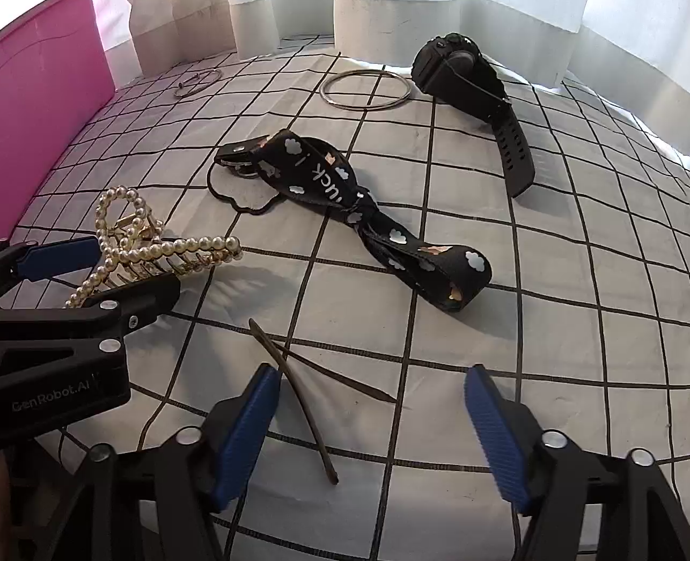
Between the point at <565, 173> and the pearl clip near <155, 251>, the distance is 232 millimetres.
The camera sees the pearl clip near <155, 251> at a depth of 116 millimetres.
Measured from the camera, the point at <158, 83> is 291 millimetres away.
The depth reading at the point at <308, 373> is 121 millimetres.
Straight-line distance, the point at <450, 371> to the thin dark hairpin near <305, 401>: 56 millimetres.
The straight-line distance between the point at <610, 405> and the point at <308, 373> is 132 millimetres.
